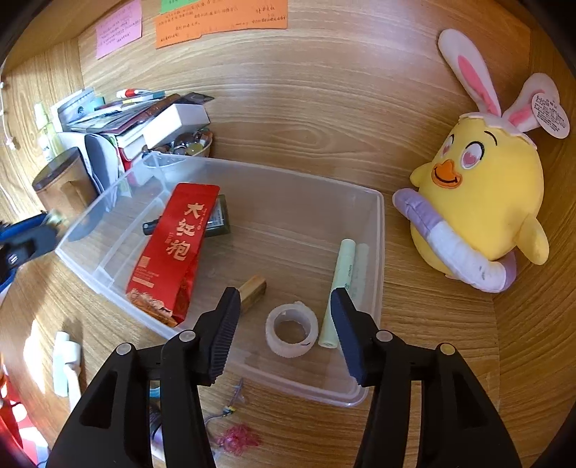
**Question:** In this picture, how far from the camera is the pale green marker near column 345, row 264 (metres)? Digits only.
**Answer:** 0.196

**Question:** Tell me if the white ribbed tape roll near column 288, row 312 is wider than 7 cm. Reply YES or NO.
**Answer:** NO.

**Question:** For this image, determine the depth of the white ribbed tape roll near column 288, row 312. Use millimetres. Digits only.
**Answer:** 156

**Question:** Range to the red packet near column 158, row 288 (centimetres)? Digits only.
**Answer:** 15.3

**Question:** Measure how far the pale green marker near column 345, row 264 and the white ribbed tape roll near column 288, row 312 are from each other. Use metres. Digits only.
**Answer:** 0.072

